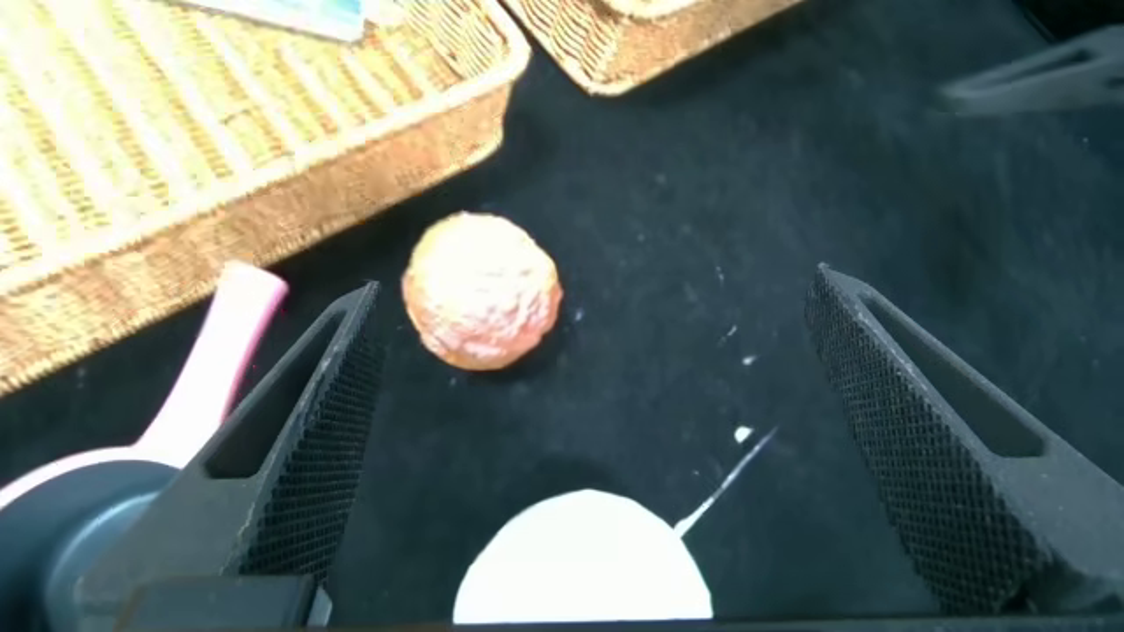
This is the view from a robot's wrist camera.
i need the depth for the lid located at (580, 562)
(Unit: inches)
8.9in
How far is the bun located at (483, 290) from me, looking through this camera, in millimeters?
247mm
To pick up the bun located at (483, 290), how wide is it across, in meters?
0.074m
